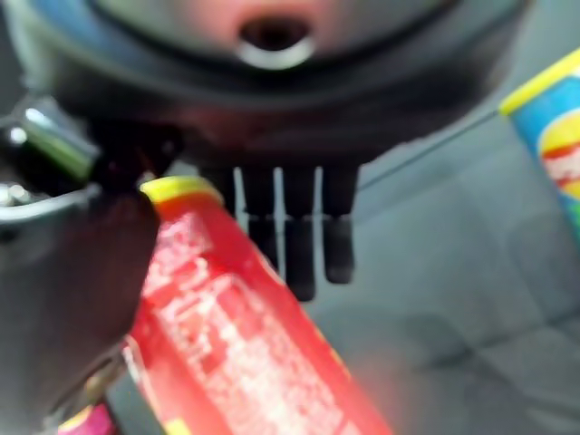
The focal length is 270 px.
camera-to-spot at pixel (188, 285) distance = 3.2 inches.
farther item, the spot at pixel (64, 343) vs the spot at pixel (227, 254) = The spot at pixel (227, 254).
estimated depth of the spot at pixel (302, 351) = 3.2 inches.
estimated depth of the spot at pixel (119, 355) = 3.2 inches.
